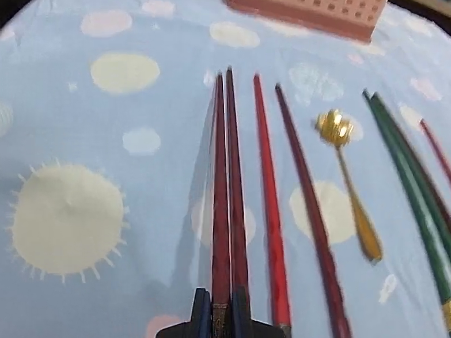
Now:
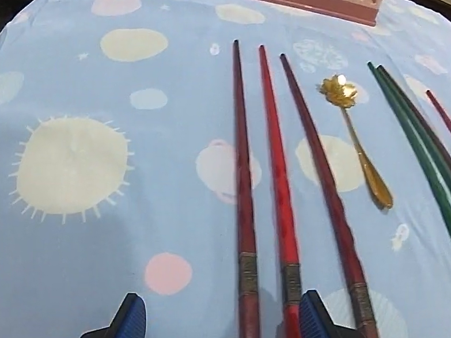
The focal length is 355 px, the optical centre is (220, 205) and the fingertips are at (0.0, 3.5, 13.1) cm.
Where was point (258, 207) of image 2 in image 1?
[252, 266]
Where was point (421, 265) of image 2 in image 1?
[405, 317]
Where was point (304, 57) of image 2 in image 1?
[300, 87]
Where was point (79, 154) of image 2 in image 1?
[73, 208]
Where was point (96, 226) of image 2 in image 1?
[94, 287]
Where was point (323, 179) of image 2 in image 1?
[315, 232]
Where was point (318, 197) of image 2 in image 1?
[310, 252]
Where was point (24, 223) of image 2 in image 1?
[23, 281]
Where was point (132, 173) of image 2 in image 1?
[128, 230]
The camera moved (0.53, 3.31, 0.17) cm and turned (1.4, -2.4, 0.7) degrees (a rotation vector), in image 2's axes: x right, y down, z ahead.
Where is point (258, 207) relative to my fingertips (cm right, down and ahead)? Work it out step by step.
In image 1: (252, 266)
Lens distortion: small
Without the rotation = (252, 266) rotated by (-1.4, 2.4, -0.7) degrees = (268, 275)
Disparity in y = 275 − 207 = 68 px
Pixels from centre = 275 − 205 = 70 px
Depth = (focal length × move down − pixels from centre × move ahead) / disparity = (355 × 3.31 − 70 × 0.17) / 68 = (1175.05 − 11.9) / 68 = 1163.15 / 68 = 17.1 cm
Right of the camera = (x − centre x) × depth / focal length = (258 − 220) × 17.1 / 355 = 1.8 cm
Down from the camera = (y − centre y) × depth / focal length = (207 − 205) × 17.1 / 355 = 0.1 cm
From the fingertips = (right, down, depth) − fingertips = (1.8, 0.1, 17.1) − (0.0, 3.5, 13.1) = (1.8, -3.4, 4.0) cm
Is that point where the fingertips would close? no
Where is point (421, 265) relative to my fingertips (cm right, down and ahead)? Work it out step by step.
In image 1: (405, 317)
Lens distortion: too large to triangulate
Depth by eye ≈ 16.1 cm
Right of the camera ≈ 10.4 cm
Down from the camera ≈ 3.1 cm
From the fingertips = (right, down, depth) − fingertips = (10.4, 3.1, 16.1) − (0.0, 3.5, 13.1) = (10.4, -0.4, 3.0) cm
Is that point where the fingertips would close? no
